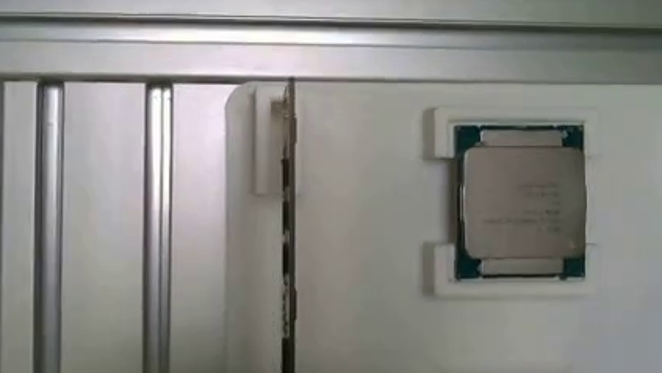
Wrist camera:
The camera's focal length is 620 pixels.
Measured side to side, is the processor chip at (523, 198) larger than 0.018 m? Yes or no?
Yes
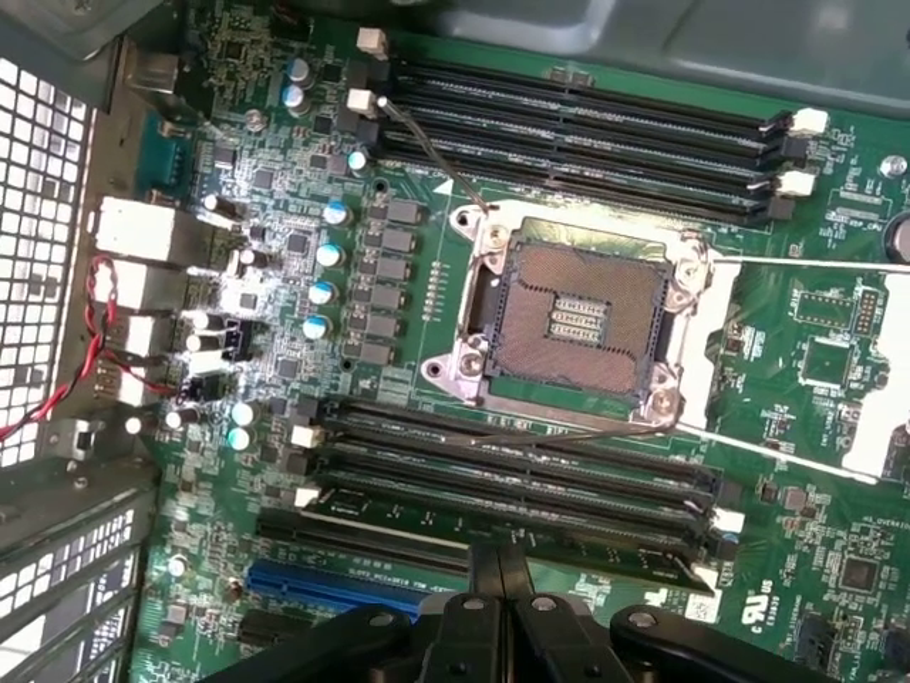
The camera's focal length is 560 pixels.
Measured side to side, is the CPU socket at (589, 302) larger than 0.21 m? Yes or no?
No
